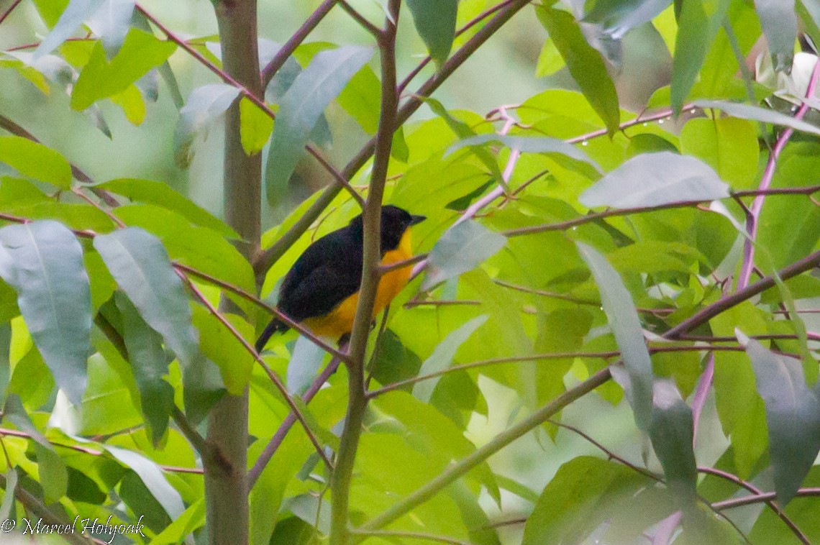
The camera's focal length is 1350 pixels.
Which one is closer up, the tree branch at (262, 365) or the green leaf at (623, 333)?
The green leaf
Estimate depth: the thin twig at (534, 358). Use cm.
62.8 centimetres
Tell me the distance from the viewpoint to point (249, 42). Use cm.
75.8 centimetres
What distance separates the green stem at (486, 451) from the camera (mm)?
645 millimetres
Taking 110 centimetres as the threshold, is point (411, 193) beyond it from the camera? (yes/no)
No
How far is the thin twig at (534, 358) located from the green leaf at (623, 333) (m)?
0.085 metres
